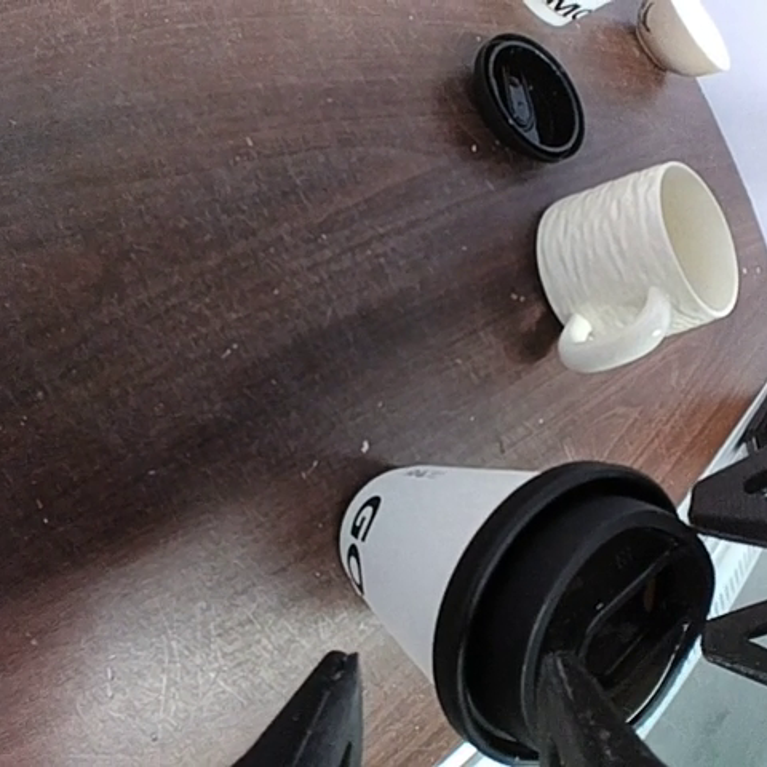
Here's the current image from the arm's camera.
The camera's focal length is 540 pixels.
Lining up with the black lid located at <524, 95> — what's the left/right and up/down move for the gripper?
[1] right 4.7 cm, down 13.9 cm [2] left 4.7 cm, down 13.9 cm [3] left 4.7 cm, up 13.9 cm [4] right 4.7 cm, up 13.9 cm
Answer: [4] right 4.7 cm, up 13.9 cm
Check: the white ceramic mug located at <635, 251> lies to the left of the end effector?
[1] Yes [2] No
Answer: [2] No
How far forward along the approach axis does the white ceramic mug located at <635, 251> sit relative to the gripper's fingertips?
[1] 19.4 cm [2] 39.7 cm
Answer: [1] 19.4 cm
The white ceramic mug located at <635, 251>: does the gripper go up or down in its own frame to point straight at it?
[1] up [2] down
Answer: [1] up
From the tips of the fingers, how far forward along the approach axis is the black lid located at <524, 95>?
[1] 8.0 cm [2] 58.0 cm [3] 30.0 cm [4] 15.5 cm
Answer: [3] 30.0 cm
